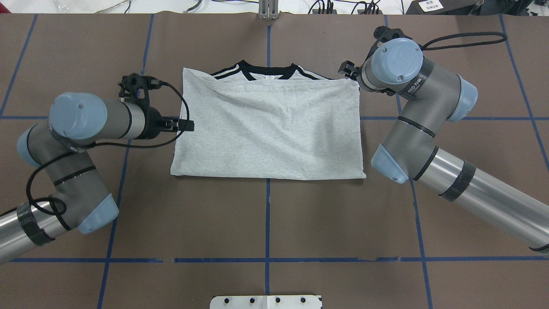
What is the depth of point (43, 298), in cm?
71.6
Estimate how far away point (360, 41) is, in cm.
100.3
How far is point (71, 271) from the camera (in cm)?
73.7
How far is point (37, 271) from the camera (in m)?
0.737
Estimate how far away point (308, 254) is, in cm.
76.4
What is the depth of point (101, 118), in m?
0.512
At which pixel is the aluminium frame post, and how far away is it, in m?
(267, 9), 0.991 m
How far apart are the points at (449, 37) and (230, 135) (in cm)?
80.5
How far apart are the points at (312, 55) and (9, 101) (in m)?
0.937
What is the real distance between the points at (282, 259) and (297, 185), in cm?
19.8
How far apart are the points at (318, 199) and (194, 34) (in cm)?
68.2
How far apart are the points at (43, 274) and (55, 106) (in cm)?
49.3
